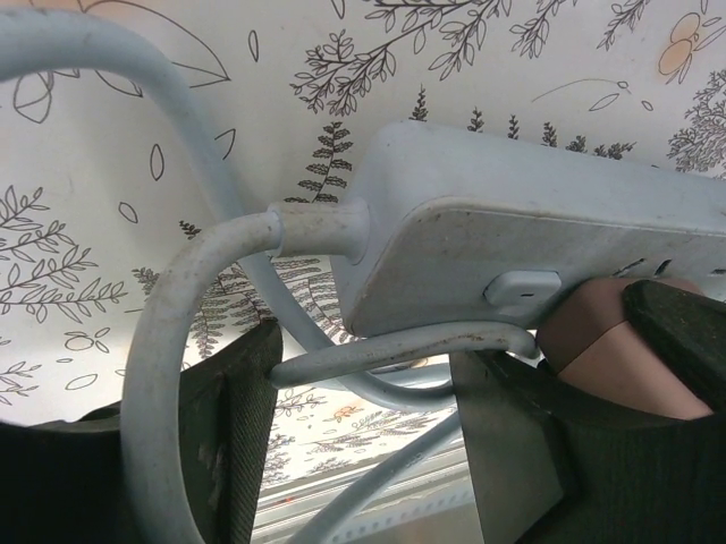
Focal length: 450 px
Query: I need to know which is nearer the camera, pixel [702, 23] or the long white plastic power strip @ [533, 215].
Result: The long white plastic power strip @ [533, 215] is closer to the camera.
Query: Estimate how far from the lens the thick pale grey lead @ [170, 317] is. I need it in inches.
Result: The depth is 2.7 inches.
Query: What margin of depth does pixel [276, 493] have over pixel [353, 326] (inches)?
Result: Pixel [276, 493] sits 6.0 inches further back.
